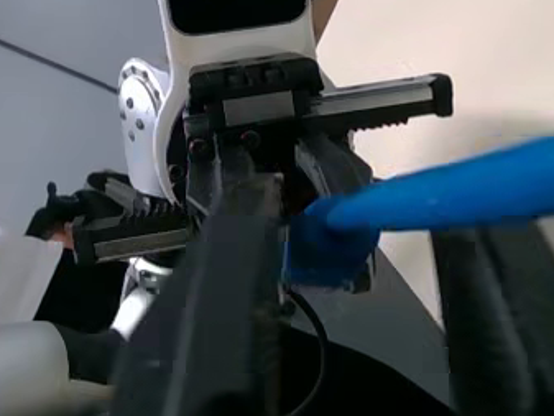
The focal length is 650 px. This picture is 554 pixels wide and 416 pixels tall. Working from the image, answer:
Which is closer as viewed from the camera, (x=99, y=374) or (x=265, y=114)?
(x=265, y=114)

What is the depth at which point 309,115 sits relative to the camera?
0.173 metres

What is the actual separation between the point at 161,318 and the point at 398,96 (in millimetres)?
123

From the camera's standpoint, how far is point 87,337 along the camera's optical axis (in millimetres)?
349

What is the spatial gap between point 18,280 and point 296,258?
2.853ft

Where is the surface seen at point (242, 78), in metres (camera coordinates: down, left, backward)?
(-0.036, 0.009, -0.177)

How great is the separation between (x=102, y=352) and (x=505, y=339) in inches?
12.03

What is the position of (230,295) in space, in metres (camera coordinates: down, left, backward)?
(0.009, 0.005, -0.068)

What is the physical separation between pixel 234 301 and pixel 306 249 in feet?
0.087

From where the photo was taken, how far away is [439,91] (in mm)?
175

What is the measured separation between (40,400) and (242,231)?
0.885 ft

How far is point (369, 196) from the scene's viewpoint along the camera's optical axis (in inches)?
3.08

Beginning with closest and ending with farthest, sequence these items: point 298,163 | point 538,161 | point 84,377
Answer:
point 538,161, point 298,163, point 84,377

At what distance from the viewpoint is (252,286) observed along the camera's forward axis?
6.9 cm

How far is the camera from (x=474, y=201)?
0.062 m

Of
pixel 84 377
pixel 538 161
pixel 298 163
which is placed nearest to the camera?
pixel 538 161

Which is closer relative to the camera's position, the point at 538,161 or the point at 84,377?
the point at 538,161

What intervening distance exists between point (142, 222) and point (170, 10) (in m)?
0.060

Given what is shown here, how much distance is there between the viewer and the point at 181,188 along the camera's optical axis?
0.635 feet

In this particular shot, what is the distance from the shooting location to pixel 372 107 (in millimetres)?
174

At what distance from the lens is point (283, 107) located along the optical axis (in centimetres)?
17.4

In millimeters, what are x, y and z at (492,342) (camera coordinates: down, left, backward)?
(13, -22, -67)
